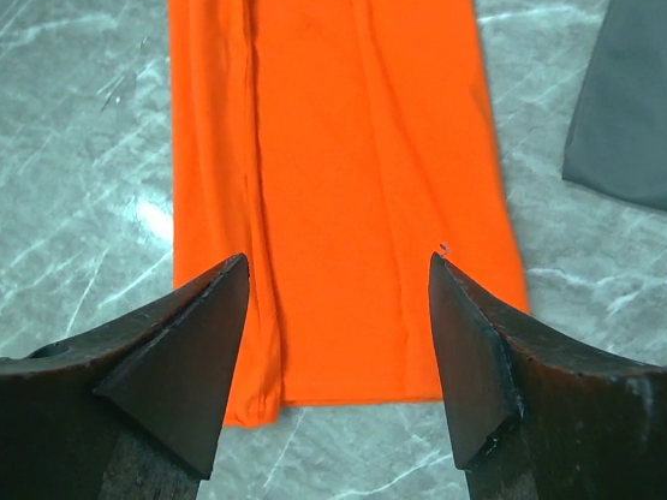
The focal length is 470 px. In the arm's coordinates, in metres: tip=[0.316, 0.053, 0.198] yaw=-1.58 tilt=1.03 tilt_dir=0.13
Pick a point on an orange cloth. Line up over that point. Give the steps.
Orange cloth: pixel (334, 130)
Spot straight below the gripper: (406, 272)
Error right in the image ≈ -0.051 m
Error up in the image ≈ 0.104 m
Image right, in the arm's axes = (cos(yaw), sin(yaw)) = (cos(-1.58), sin(-1.58)) = (-0.009, -1.000)
Image up, in the arm's axes = (-sin(yaw), cos(yaw)) = (1.000, -0.009)
Move = error right · image right + error up · image up = -0.051 · (-0.009, -1.000) + 0.104 · (1.000, -0.009) = (0.104, 0.050) m
New position = tip + move = (0.316, 0.053) + (0.104, 0.050) = (0.420, 0.103) m
Length of the move = √(0.104² + 0.050²) = 0.115 m
Lined up already (within 0.02 m)? 0.115 ≥ 0.02, so no
